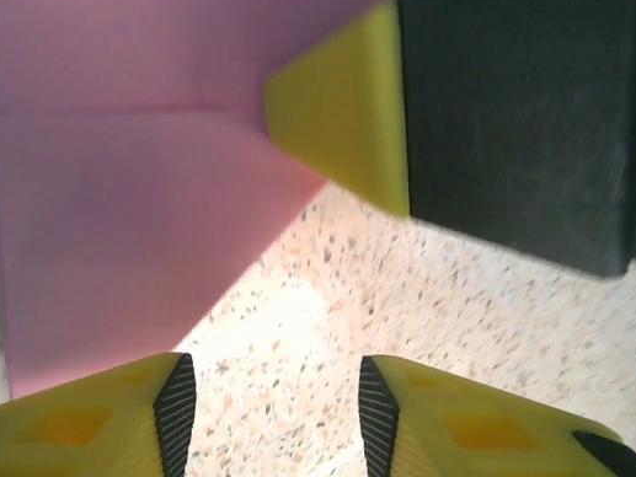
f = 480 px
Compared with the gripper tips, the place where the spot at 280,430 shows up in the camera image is lower.
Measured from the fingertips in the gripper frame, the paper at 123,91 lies 0.039m left, 0.043m up and 0.050m forward.
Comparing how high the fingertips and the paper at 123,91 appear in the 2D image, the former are lower.
